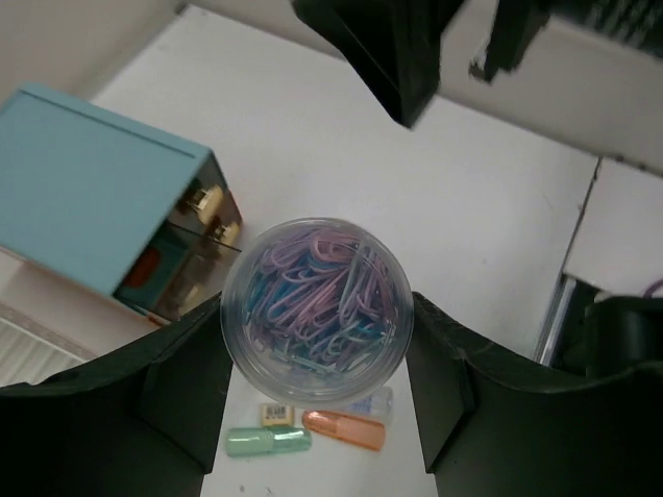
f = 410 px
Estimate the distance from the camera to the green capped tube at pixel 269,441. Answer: 402 mm
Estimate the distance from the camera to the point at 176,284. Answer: 418 mm
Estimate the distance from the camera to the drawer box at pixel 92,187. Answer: 374 mm
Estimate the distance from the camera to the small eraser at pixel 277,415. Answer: 412 mm
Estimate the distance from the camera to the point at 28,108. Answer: 414 mm
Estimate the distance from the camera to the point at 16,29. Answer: 517 mm
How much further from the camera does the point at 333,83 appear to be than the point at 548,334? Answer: 168 mm
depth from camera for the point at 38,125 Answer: 405 mm
